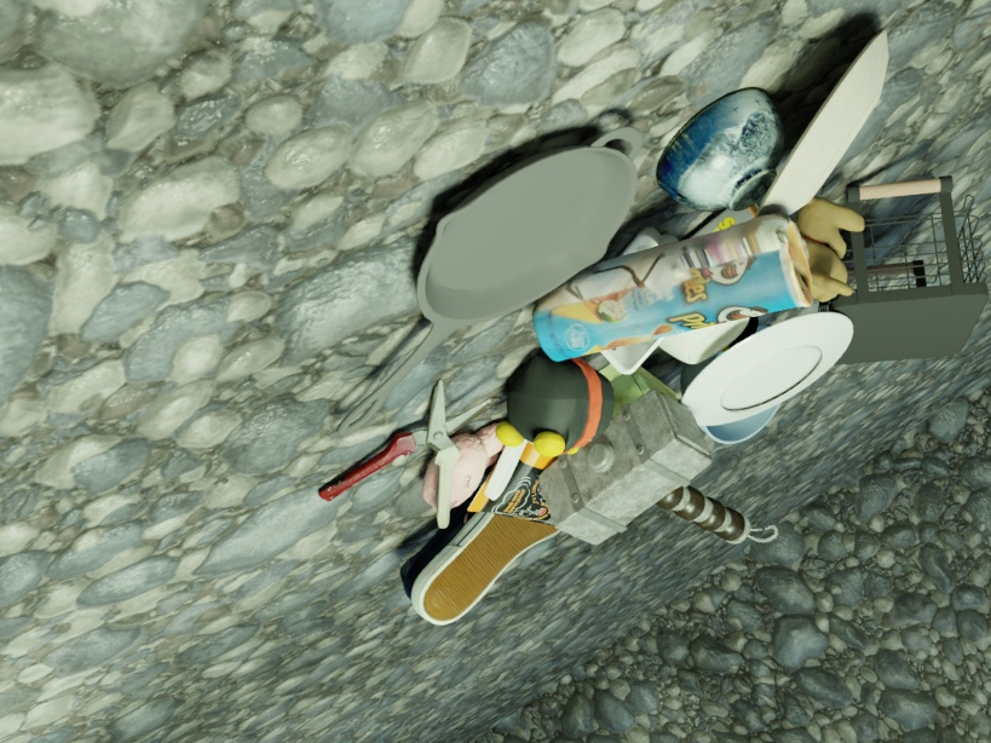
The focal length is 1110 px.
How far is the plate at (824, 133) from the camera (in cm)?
92.6
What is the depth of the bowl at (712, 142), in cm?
90.8
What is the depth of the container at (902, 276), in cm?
126.0
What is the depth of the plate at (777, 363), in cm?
121.6
